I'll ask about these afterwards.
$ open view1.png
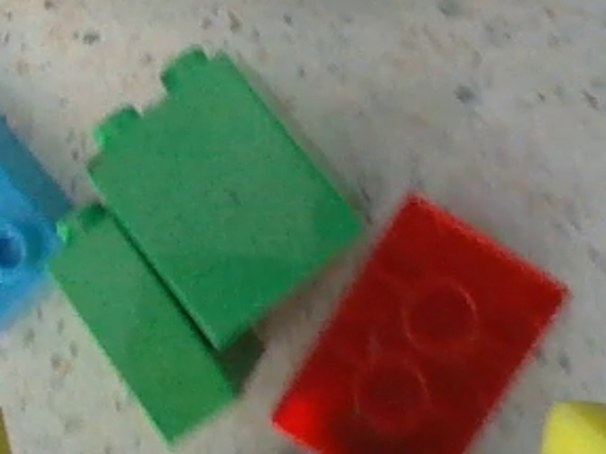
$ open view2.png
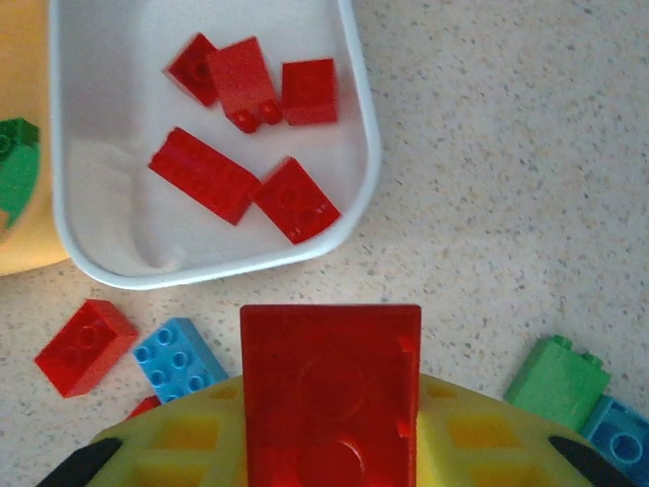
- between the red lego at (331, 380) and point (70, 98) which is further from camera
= point (70, 98)
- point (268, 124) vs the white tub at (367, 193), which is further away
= point (268, 124)
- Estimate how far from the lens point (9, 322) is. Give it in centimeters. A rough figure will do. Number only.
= 26
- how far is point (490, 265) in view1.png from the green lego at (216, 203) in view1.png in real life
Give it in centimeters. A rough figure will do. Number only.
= 5
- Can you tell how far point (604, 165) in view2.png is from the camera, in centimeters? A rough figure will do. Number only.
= 22
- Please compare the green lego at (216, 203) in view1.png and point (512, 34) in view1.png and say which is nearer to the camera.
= green lego at (216, 203) in view1.png
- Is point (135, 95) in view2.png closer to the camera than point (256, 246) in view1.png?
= no
